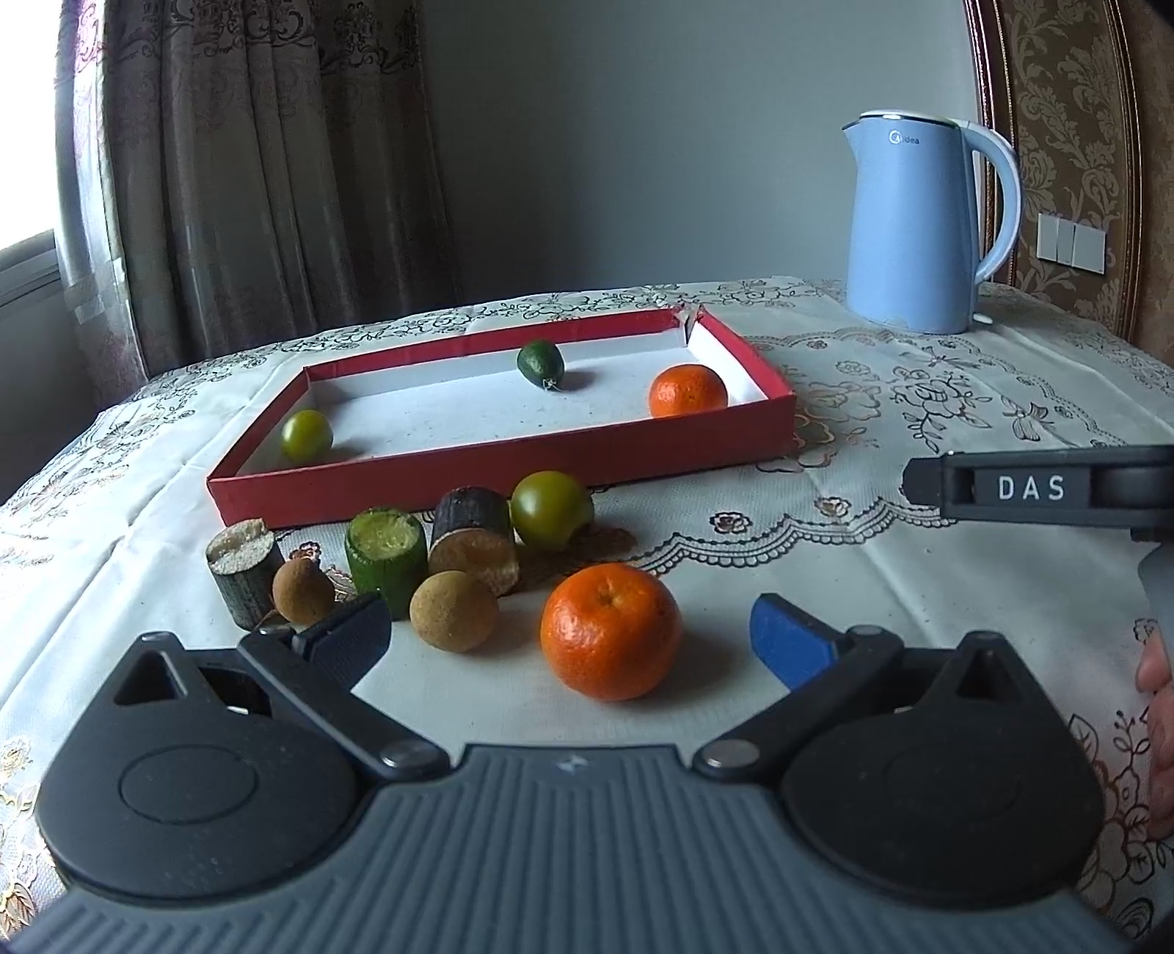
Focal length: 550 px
If I want to set a napkin beside the yellow-green fruit at 307,434 on the side facing the orange mandarin at 688,390, which side of the yellow-green fruit at 307,434 is that in the image, left or right? -> right
Looking at a see-through print of this image from behind, is the dark green fruit at 541,362 to the right or left of the blue electric kettle? -> right
Discarding the one that sits higher in the picture, which of the orange mandarin at 688,390 or the blue electric kettle is kept? -> the orange mandarin
Suppose a cable pulls the orange mandarin at 688,390 and the blue electric kettle toward the lens at the same speed. Does the orange mandarin at 688,390 arrive first? -> yes
If this photo were converted to a disparity image with closer points shown lighter, which would be lighter, the blue electric kettle or the orange mandarin at 688,390? -> the orange mandarin
If a person has spotted the orange mandarin at 688,390, is looking rightward in the picture the right advice for finding the blue electric kettle? -> yes
